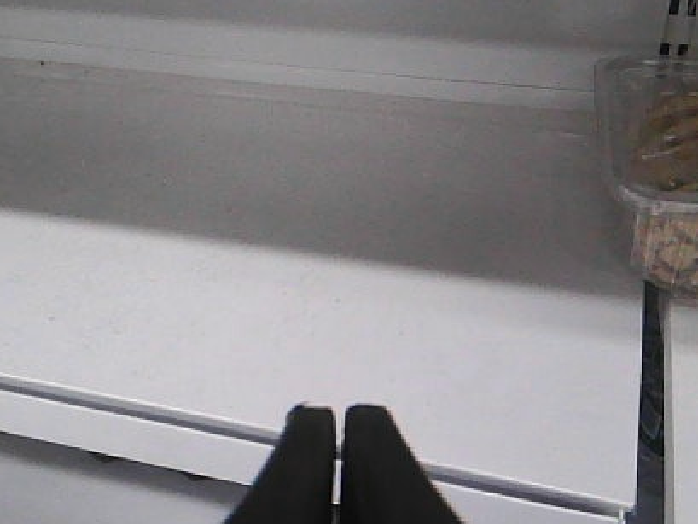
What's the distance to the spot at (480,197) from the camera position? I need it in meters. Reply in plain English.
Around 0.576 m.
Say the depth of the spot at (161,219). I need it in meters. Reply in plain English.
The spot at (161,219) sits about 0.583 m away.
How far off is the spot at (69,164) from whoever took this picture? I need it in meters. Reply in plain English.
It's 0.644 m away.
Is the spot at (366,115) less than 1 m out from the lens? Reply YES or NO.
YES
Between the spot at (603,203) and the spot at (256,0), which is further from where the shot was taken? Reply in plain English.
Farther: the spot at (256,0)
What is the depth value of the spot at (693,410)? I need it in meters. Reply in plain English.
It's about 0.427 m away.
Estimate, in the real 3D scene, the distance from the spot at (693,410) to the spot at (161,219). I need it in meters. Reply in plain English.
Just about 0.357 m.
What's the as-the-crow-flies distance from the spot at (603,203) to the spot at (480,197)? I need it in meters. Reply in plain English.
That's roughly 0.080 m.
